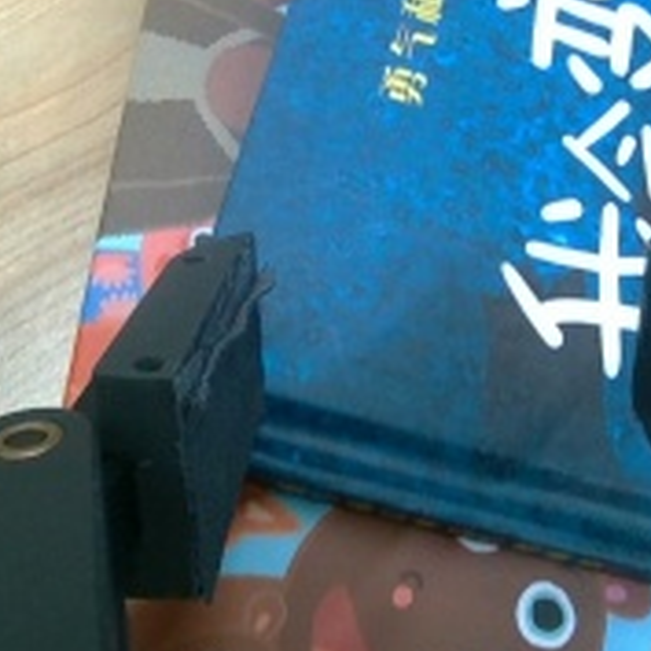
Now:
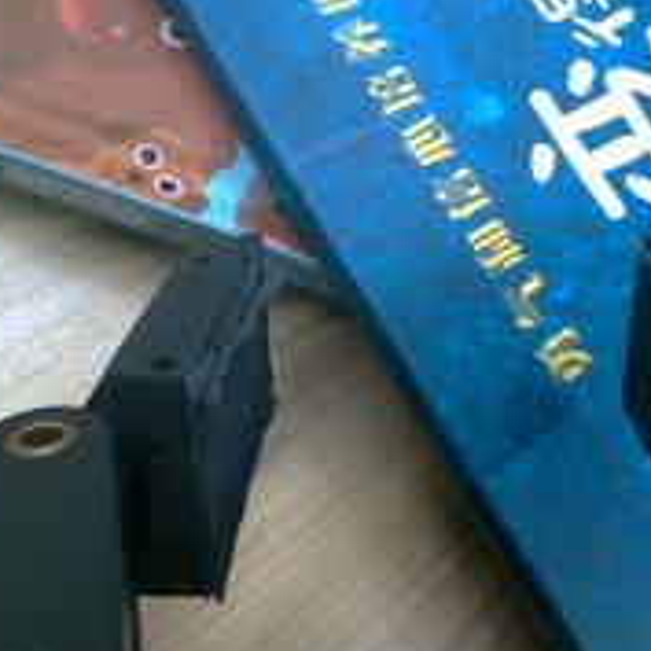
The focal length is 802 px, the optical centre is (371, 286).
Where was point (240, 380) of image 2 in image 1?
on the gripper
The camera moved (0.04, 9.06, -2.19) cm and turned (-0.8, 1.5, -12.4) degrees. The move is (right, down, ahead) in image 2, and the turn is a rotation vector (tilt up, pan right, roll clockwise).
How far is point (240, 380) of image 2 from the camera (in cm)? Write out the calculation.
In image 1: it moves with the camera, so can't triangulate
Depth ≈ 8.5 cm
